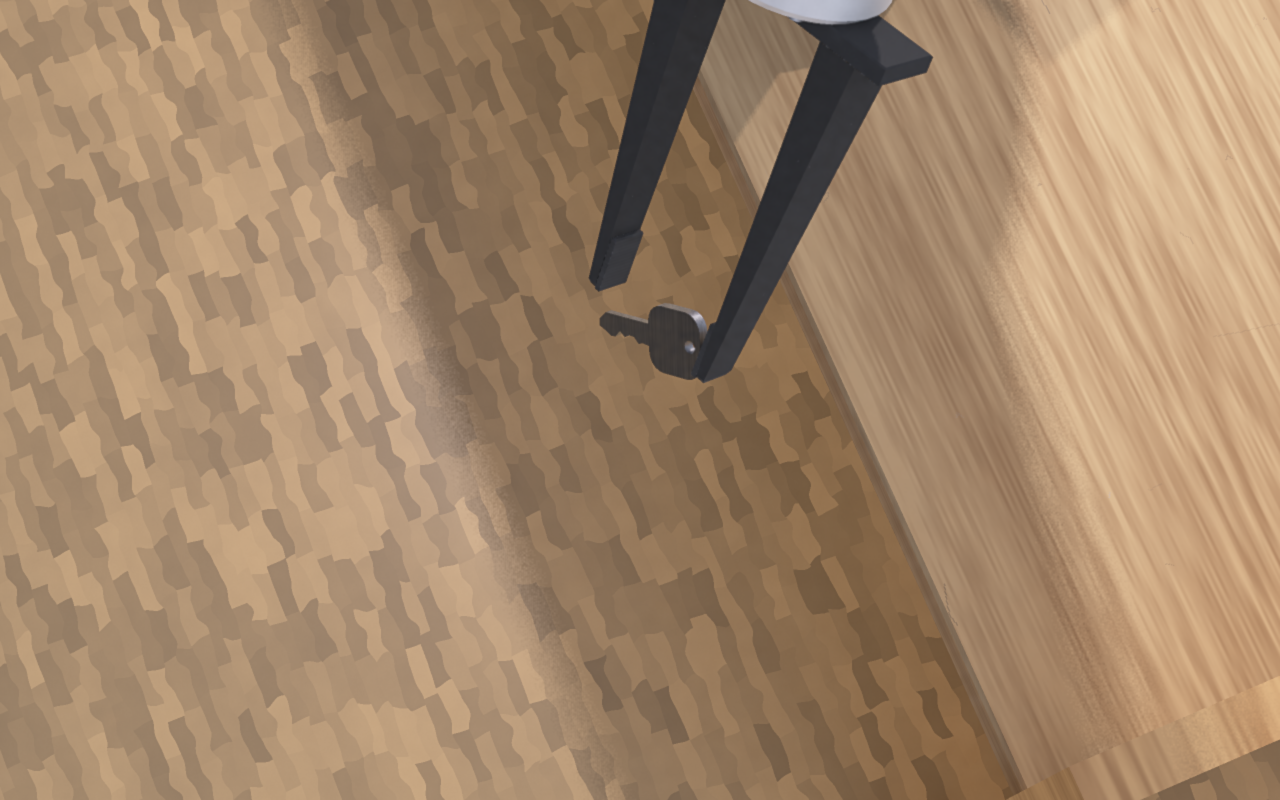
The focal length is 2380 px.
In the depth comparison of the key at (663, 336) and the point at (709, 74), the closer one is the key at (663, 336).
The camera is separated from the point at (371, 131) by 180.6 centimeters.
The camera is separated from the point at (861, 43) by 62.8 centimeters.
